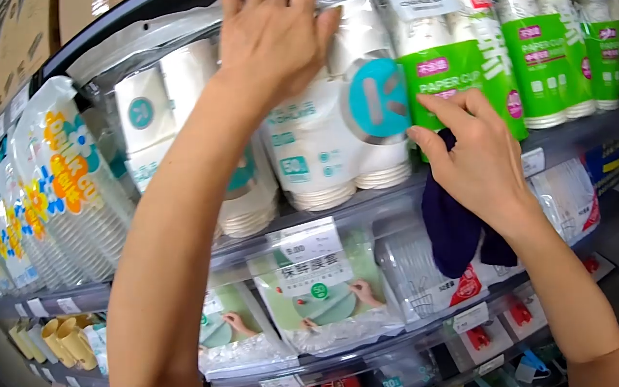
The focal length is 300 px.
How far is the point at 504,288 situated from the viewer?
37.6 centimetres

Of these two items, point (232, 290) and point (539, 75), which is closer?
point (539, 75)

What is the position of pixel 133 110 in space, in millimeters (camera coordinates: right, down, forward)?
(-176, -72, 243)

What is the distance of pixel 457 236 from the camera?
26.1 cm

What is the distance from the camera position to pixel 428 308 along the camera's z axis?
15.39 inches

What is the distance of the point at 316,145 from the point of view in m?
0.273

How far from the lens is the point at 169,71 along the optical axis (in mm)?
240

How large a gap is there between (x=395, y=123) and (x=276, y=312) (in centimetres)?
28.7

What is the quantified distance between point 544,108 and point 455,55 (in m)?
0.162

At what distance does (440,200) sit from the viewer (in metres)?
0.249

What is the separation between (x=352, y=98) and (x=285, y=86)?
73mm

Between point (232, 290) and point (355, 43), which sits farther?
point (232, 290)

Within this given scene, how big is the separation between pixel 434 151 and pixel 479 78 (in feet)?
0.355

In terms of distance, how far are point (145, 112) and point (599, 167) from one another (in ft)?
2.428

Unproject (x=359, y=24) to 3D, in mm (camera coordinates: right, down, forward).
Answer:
(39, -154, 239)

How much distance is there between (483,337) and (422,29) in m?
0.533

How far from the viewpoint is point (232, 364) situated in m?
0.405

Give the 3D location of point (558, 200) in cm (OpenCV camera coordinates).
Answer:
(40.9, 2.1, 36.8)

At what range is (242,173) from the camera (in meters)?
0.281

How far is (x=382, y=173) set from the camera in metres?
0.299
